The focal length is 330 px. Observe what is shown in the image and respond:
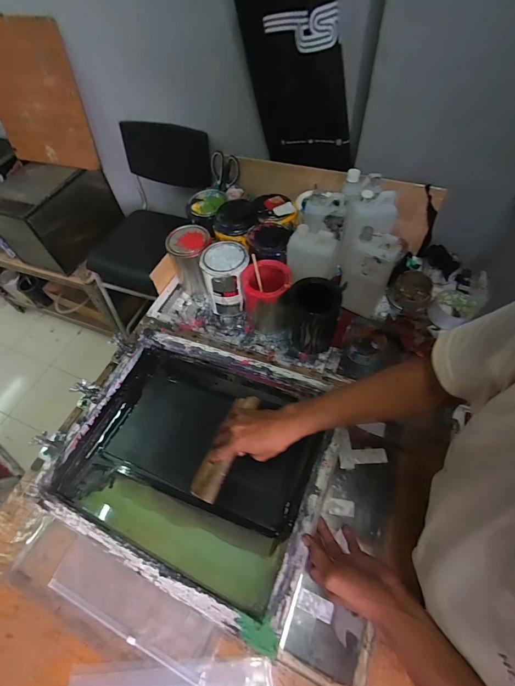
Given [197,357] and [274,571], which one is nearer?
[274,571]

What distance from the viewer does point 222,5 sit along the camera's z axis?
2.323 feet

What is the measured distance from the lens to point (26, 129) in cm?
110.9

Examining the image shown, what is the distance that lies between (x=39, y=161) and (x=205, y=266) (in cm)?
95.8

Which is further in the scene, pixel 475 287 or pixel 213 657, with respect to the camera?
pixel 475 287

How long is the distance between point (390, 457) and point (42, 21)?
1.415 metres

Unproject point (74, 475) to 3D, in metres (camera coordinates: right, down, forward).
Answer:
(-0.360, 0.261, 0.639)

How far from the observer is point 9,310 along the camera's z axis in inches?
72.14

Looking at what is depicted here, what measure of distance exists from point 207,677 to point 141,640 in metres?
0.111

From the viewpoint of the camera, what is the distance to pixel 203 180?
1093mm

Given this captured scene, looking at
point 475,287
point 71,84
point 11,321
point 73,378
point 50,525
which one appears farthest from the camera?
point 11,321

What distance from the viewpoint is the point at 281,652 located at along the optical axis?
48.4 centimetres

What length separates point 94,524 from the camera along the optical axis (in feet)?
1.753

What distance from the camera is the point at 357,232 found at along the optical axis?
664 millimetres

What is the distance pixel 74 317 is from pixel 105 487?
4.048ft

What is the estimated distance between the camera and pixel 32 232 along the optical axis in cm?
107.3

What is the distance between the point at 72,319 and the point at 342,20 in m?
1.551

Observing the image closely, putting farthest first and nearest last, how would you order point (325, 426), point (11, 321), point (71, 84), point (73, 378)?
point (11, 321)
point (73, 378)
point (71, 84)
point (325, 426)

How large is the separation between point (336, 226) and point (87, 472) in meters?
0.738

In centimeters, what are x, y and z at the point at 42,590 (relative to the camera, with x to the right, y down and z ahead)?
(-35.7, 41.0, 53.9)

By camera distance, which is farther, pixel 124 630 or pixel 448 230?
pixel 448 230

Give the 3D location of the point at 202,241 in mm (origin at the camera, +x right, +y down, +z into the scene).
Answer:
(-130, -239, 767)

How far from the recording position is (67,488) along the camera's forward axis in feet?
2.048
